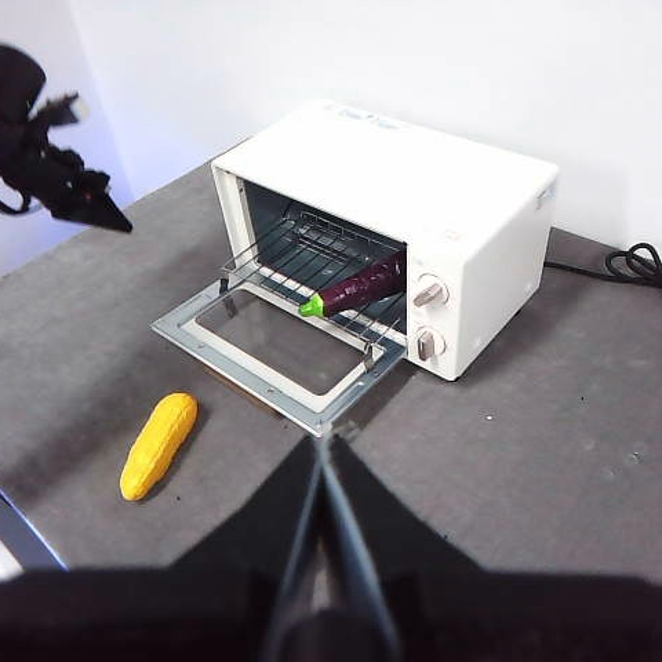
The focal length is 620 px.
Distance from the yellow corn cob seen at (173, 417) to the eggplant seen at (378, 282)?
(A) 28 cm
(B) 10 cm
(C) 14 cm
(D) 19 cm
A

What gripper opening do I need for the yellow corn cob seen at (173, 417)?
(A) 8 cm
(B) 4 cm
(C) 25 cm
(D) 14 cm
B

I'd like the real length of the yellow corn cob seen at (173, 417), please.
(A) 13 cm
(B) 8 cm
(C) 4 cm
A

